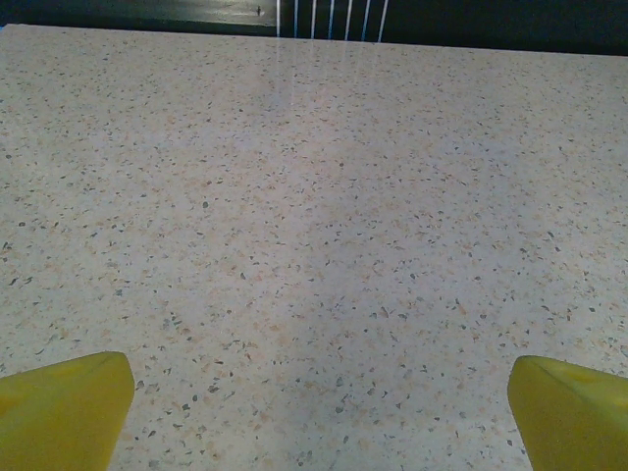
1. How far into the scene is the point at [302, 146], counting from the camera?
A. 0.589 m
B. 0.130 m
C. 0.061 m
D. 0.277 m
D. 0.277 m
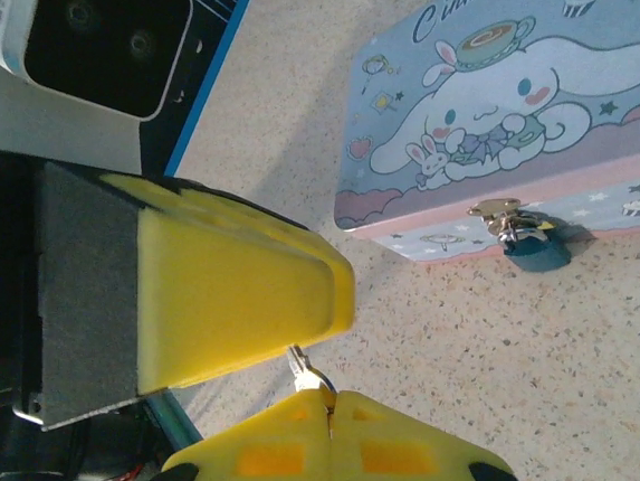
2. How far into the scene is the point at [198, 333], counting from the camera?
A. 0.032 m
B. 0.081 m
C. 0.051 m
B. 0.081 m
